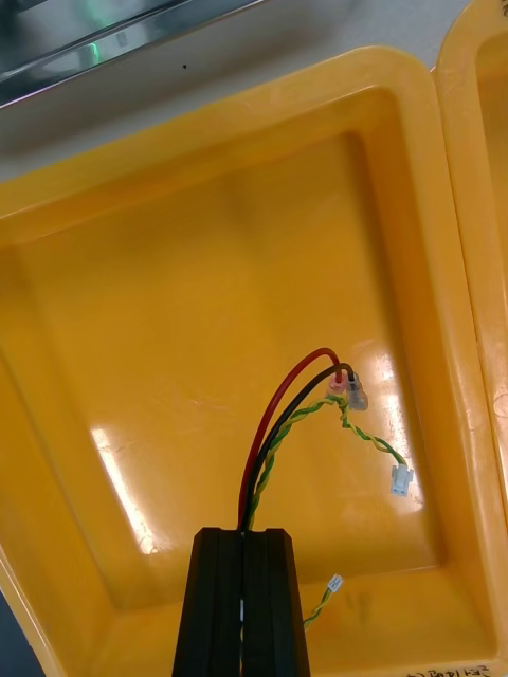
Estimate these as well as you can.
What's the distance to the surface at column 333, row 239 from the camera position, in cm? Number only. 24.9
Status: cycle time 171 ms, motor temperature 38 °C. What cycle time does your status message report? The reported cycle time is 171 ms.
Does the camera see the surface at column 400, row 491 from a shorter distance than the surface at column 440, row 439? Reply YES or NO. NO
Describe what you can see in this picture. Black gripper jaws are over a yellow-orange plastic bin, with red, black and twisted green-and-yellow wires that end in small connectors.
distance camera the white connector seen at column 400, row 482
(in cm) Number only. 28.6
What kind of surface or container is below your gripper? Below my gripper is a shallow, glossy yellow-orange plastic bin.
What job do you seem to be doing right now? I seem to be picking up or placing a bundle of wires in a bin.
